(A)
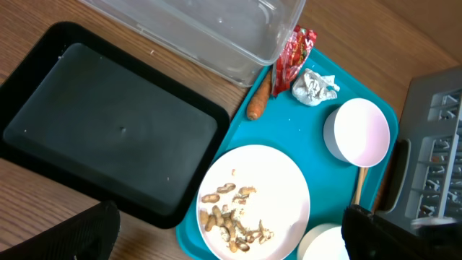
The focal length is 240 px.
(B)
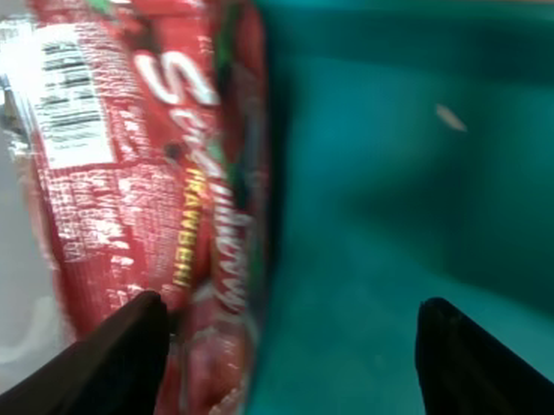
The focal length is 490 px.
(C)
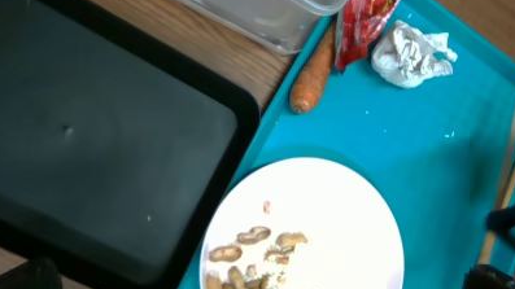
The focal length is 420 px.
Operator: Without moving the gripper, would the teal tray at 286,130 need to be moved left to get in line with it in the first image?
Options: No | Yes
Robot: Yes
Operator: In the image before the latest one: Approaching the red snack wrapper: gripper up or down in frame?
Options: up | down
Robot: up
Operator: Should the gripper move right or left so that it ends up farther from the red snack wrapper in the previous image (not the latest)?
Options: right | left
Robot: right
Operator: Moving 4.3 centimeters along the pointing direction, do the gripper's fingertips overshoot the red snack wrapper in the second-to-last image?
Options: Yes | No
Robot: Yes
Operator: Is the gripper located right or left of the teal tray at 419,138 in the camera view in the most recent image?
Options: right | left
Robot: left
